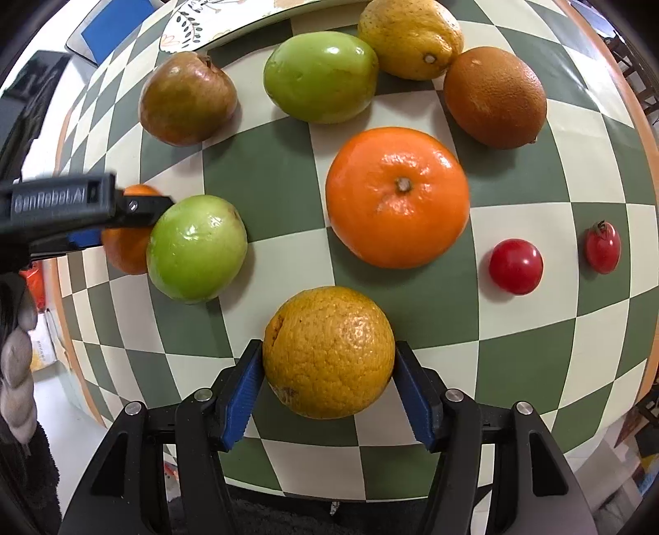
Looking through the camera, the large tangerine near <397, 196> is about 8 centimetres away.
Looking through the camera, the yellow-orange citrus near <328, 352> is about 8 centimetres away.
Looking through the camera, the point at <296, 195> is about 12 centimetres away.
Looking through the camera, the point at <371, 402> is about 9 centimetres away.
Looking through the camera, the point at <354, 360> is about 8 centimetres away.
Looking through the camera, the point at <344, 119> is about 10 centimetres away.
